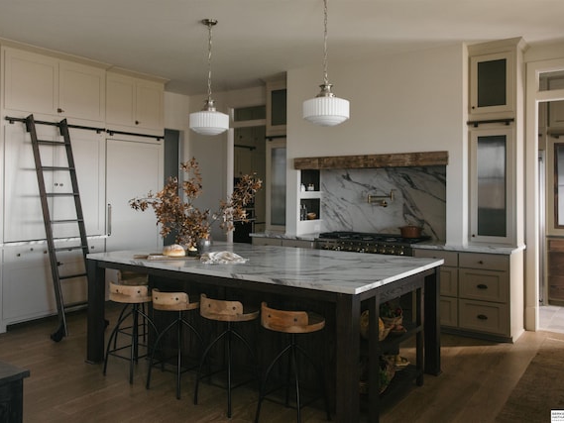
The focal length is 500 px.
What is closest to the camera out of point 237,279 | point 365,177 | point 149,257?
point 237,279

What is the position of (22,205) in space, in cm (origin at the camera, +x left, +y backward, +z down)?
(265, -514, -6)

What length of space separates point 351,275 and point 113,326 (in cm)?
318

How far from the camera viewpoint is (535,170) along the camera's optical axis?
16.7ft

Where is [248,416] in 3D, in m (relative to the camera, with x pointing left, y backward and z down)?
(0.21, -3.11, 1.27)

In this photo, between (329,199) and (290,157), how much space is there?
77 cm

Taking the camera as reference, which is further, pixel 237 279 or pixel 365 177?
pixel 365 177

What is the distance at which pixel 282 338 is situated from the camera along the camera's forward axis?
3.47 meters

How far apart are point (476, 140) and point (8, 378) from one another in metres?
4.54

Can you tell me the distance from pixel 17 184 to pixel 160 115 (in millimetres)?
2152

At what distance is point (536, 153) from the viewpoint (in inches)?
201

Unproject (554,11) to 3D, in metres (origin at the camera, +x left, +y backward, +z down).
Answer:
(-2.20, -4.08, -1.62)

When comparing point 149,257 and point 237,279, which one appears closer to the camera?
point 237,279

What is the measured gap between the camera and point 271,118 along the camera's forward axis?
6473 mm

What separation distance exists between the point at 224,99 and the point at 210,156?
844 millimetres

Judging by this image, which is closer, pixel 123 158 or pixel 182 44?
pixel 182 44

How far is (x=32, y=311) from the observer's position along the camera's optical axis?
5.24m

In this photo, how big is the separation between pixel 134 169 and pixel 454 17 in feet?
13.3

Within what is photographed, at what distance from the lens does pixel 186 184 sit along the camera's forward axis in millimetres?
3906

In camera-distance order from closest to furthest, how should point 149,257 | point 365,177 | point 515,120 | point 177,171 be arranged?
point 149,257
point 515,120
point 365,177
point 177,171

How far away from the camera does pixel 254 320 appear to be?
11.9 feet

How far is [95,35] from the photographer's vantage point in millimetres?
4791

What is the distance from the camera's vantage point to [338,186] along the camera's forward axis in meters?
6.32
